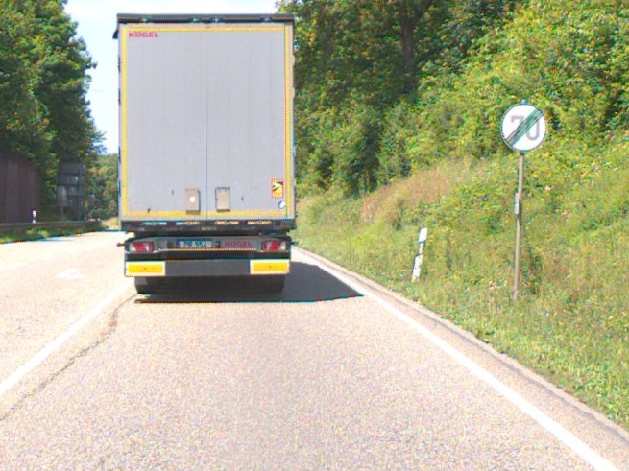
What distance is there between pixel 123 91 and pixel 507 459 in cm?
1335

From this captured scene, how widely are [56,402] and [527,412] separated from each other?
353 centimetres

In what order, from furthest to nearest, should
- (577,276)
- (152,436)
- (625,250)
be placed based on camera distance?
(577,276) → (625,250) → (152,436)

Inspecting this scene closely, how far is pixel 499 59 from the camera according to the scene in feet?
156

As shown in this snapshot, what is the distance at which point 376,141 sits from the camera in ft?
234

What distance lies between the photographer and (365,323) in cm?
1890

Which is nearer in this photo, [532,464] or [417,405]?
[532,464]

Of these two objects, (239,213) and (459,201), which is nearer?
(239,213)

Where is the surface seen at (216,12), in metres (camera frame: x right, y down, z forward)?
(-1.37, -2.97, 21.62)

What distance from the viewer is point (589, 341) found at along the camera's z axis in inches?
592

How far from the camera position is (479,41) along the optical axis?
54.2 meters

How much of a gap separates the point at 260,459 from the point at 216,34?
13119mm

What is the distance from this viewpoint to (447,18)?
68.0 m

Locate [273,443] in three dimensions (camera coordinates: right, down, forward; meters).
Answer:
(-0.26, 1.23, 9.63)

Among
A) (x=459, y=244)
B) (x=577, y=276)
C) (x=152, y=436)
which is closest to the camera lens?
(x=152, y=436)

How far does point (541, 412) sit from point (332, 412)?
148cm

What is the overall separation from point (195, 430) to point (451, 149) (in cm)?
4154

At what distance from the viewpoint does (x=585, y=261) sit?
65.4 feet

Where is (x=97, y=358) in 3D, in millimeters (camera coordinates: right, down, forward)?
(-2088, 1121, 14894)

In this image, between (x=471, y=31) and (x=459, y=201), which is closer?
(x=459, y=201)

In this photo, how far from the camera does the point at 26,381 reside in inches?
512

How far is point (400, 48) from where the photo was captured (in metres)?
67.9

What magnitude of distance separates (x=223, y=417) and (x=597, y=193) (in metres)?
12.8
